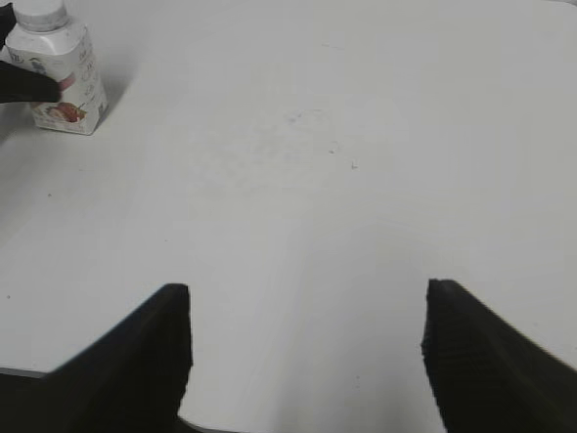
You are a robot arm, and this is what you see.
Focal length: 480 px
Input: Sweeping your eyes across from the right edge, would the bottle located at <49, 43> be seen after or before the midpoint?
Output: after
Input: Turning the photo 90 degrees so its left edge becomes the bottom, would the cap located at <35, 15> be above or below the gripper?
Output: below
